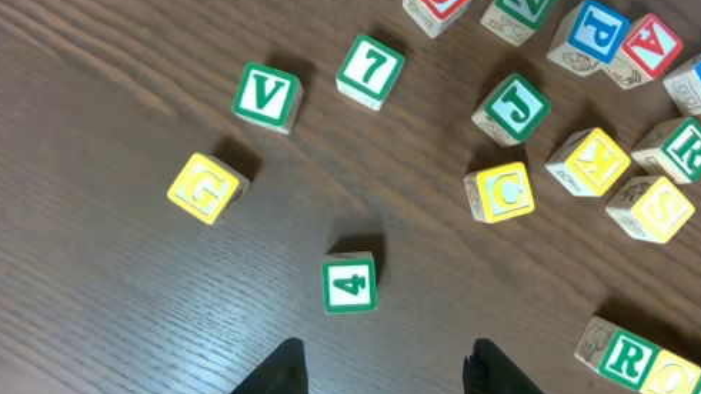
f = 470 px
Give the depth of the B-sided cube seen at [587, 164] relative to the camera. Roughly is fine.
27 centimeters
Would the yellow cube seen at [210, 186] go between two walls 2 centimeters apart?
No
Please check if the yellow-edged wooden cube seen at [651, 209]'s width goes beyond 5 centimeters.
No
